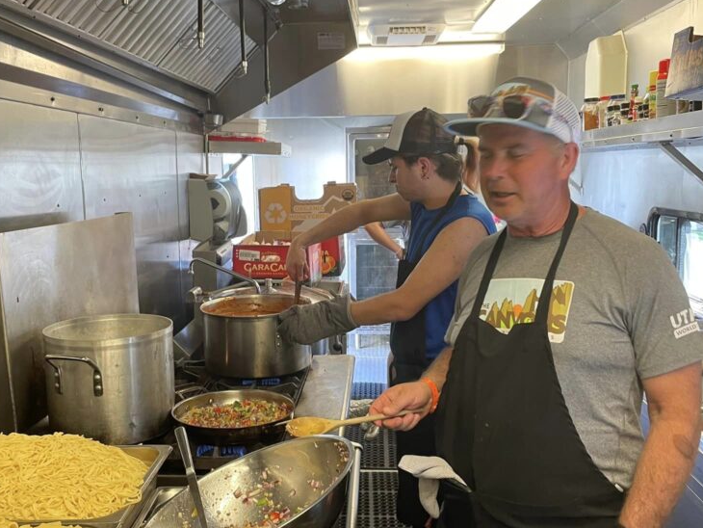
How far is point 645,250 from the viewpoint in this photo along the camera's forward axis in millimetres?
1558

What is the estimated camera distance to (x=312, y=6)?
12.4 feet

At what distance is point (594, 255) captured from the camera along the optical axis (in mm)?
1591

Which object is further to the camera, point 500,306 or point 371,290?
point 371,290

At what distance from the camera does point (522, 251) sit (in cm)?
172

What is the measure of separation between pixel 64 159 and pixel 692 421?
6.97 feet

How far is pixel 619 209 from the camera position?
440cm

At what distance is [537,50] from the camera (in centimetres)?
522

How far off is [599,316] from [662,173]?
2.59 metres

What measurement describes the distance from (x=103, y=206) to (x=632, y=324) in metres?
2.12

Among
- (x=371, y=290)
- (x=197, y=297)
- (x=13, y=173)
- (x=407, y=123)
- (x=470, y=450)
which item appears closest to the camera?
(x=470, y=450)

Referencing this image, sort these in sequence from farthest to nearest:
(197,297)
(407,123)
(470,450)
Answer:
(197,297) → (407,123) → (470,450)

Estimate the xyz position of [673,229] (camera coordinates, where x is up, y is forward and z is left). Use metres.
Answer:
(0.18, 3.76, -1.73)

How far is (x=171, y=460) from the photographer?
1806 mm

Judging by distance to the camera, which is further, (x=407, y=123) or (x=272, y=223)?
(x=272, y=223)

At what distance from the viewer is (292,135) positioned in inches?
226

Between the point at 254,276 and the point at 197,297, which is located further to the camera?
the point at 254,276

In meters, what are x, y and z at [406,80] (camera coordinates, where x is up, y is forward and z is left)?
(1.40, 5.24, -0.42)

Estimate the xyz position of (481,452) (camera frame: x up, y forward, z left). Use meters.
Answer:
(-0.45, 1.64, -0.31)

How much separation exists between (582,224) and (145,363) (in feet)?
3.84

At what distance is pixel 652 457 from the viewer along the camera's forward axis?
1.47 metres

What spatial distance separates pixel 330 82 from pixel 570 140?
3855mm

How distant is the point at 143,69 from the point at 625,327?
7.99 feet
